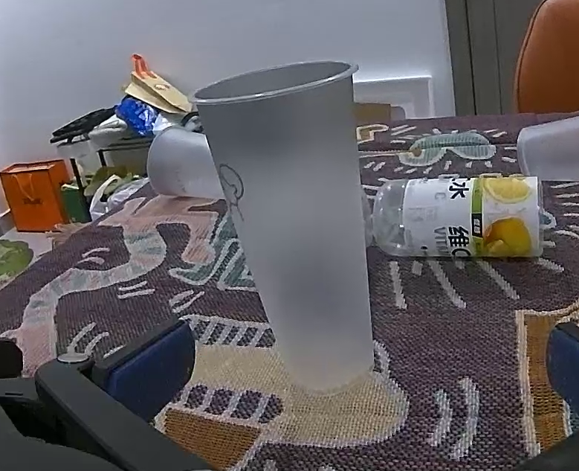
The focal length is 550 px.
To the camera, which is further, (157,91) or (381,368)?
(157,91)

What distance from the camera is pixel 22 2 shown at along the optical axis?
7.463ft

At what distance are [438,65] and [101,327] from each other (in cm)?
172.0

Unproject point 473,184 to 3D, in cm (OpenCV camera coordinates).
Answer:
(13.8, -3.7, 39.9)

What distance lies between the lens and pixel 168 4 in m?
2.07

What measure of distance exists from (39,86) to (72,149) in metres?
0.47

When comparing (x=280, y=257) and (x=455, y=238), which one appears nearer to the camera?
(x=280, y=257)

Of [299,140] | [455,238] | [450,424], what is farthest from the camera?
[455,238]

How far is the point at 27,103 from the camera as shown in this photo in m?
2.54

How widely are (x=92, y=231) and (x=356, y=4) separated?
1553mm

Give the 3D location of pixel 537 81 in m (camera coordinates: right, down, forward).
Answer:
(0.420, -0.261, 0.852)

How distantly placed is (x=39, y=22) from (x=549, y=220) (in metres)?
2.54

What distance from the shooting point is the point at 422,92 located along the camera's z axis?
6.232 ft

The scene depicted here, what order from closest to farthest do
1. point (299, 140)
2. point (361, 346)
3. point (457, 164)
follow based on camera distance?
1. point (299, 140)
2. point (361, 346)
3. point (457, 164)

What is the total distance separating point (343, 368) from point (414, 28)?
174.9 cm

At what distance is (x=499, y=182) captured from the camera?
0.39 metres

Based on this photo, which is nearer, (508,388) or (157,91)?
(508,388)

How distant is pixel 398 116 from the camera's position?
1.96 m

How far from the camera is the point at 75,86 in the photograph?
239.8 centimetres

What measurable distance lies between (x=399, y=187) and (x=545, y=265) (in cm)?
12.8

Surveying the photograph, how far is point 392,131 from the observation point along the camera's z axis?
2.460 ft

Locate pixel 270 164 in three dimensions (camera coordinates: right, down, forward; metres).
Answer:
(-0.009, -0.033, 0.257)

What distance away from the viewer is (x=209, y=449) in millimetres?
304
